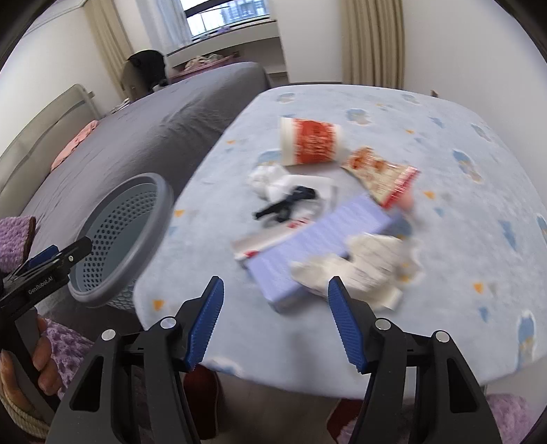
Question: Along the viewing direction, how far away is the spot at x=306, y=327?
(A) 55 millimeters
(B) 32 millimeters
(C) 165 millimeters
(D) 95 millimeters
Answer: C

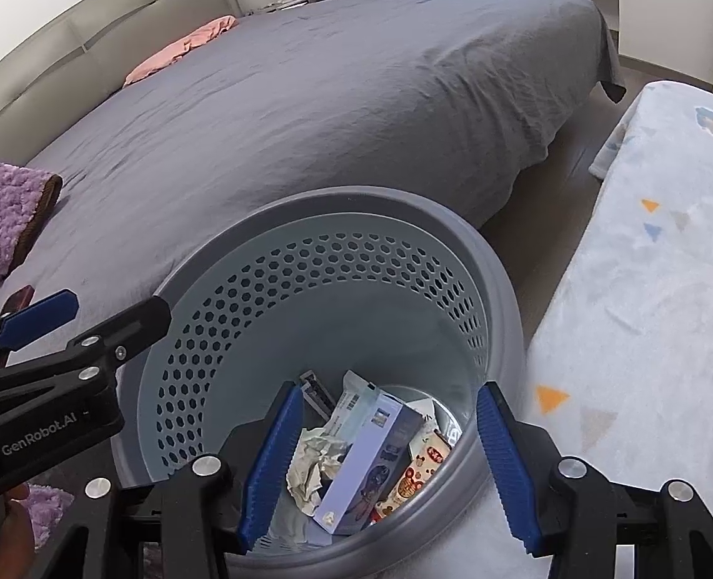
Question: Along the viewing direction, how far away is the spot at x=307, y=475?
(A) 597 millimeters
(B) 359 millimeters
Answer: B

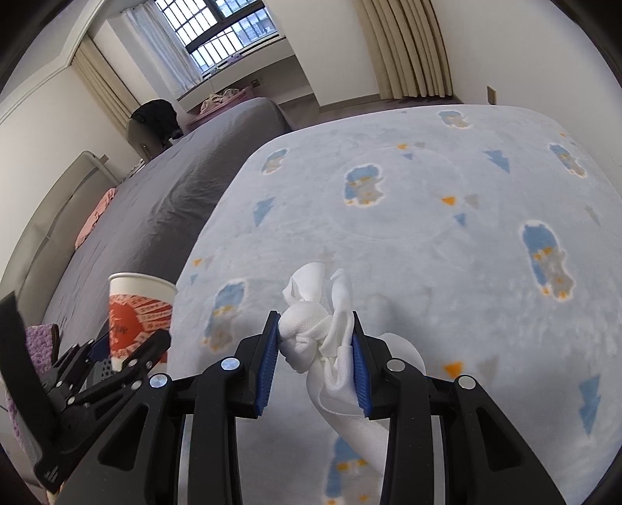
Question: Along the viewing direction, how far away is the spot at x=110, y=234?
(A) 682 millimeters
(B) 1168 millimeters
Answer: A

